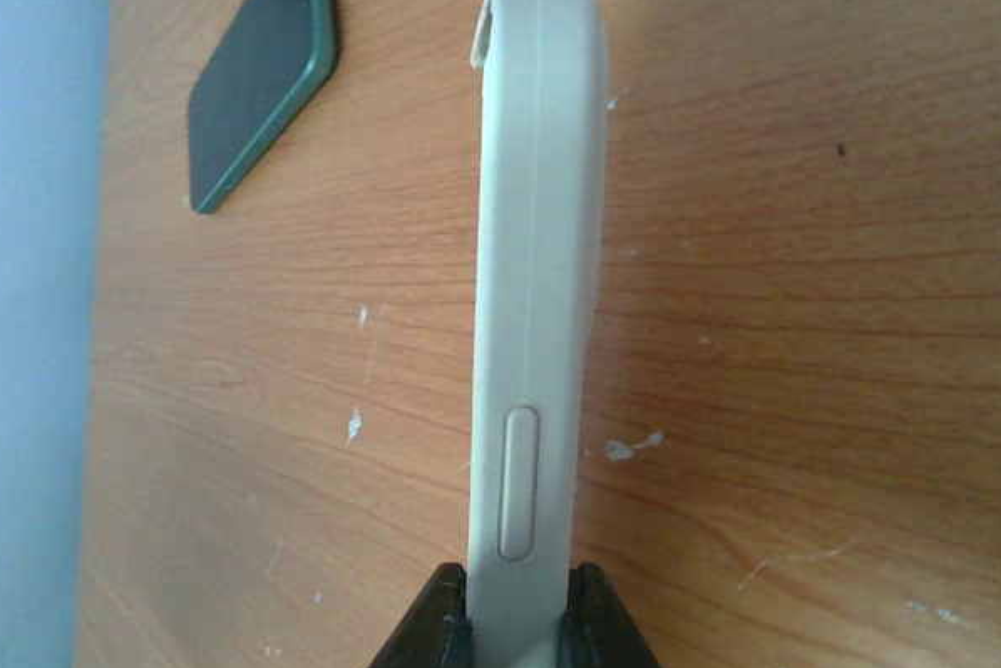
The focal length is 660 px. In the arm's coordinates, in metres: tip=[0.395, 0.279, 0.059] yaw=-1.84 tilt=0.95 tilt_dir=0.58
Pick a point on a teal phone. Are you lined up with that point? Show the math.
Teal phone: pixel (273, 57)
Spot straight below the gripper: (710, 540)
Offset right in the image ≈ -0.179 m
Offset up in the image ≈ 0.171 m
Image right, in the arm's axes = (cos(yaw), sin(yaw)) = (cos(-1.84), sin(-1.84)) = (-0.266, -0.964)
Image up, in the arm's axes = (-sin(yaw), cos(yaw)) = (0.964, -0.266)
Move = offset right × image right + offset up × image up = -0.179 × (-0.266, -0.964) + 0.171 × (0.964, -0.266) = (0.212, 0.127) m
New position = tip + move = (0.395, 0.279) + (0.212, 0.127) = (0.607, 0.406) m
Length of the move = √(0.212² + 0.127²) = 0.247 m
Lined up (within 0.02 m)? 0.247 ≥ 0.02, so no
